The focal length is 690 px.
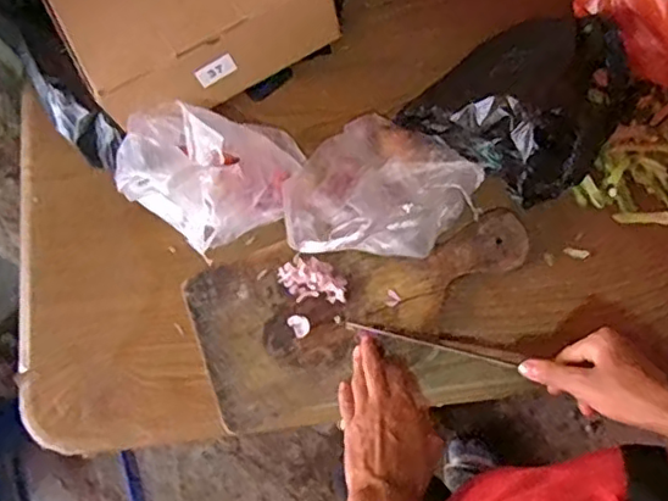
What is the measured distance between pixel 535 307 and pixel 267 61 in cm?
38.3

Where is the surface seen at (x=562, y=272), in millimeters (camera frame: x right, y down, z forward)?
(238, 23, 703)

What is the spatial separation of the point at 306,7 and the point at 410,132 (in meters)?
0.163

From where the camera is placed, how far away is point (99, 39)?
69.9 centimetres

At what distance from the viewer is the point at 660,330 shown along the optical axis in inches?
27.05

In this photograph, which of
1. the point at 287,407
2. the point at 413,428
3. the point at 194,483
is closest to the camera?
the point at 413,428

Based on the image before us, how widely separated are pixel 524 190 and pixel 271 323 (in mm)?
282

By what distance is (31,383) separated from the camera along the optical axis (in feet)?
2.400

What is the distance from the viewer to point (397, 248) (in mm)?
649

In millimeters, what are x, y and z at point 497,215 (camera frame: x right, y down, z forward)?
(170, -37, 705)

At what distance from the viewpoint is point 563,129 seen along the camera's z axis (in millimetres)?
596

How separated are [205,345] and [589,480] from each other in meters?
0.397

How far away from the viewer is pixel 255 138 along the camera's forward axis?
0.704 metres

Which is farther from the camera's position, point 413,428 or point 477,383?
point 477,383

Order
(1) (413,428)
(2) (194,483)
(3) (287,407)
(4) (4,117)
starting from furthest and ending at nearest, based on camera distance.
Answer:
(2) (194,483) > (4) (4,117) > (3) (287,407) > (1) (413,428)

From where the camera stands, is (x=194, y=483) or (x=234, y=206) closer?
(x=234, y=206)

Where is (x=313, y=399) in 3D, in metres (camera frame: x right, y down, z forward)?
(-0.019, 0.147, 0.685)

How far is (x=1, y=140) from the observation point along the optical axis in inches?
35.54

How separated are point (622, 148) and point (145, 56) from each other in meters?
0.501

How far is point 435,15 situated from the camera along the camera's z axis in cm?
81.4

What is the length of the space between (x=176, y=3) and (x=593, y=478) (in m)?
0.582

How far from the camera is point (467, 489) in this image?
0.557 m
